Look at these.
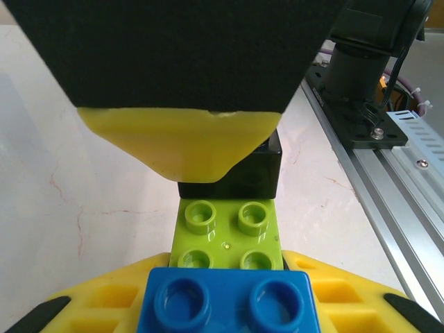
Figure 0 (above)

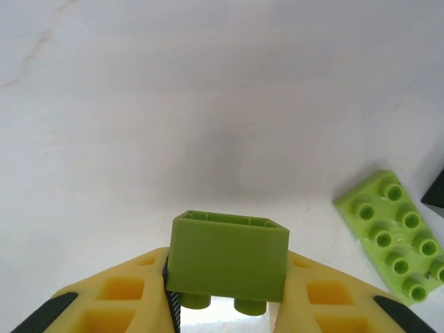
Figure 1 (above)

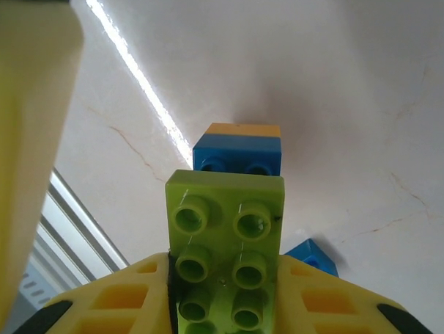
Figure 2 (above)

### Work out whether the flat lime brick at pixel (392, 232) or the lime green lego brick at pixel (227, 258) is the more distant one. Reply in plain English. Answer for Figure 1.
I'd go with the flat lime brick.

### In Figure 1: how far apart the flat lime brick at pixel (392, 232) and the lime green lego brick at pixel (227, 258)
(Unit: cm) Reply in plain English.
It's about 10.3 cm.

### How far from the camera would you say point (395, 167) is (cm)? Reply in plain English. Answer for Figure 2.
Depth: 18.3 cm.

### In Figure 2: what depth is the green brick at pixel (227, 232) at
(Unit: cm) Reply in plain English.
Depth: 7.7 cm.

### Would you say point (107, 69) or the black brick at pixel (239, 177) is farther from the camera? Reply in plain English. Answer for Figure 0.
The black brick at pixel (239, 177) is more distant.

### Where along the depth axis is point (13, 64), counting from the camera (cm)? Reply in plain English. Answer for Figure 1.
Estimated at 13.3 cm.

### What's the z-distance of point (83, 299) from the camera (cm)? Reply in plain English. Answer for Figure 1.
The depth is 6.2 cm.

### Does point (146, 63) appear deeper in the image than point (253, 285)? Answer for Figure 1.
yes

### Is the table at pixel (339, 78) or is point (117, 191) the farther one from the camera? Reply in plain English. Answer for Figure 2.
Point (117, 191) is more distant.

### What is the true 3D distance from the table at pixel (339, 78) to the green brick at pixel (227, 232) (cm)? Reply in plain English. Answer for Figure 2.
I get 13.3 cm.

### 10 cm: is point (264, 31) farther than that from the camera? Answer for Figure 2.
yes

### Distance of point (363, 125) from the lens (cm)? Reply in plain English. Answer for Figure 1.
Maybe 13.9 cm.

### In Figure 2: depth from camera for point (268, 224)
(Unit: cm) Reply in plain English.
Close to 7.1 cm.

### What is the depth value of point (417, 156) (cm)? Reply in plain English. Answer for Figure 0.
Looks like 27.8 cm.

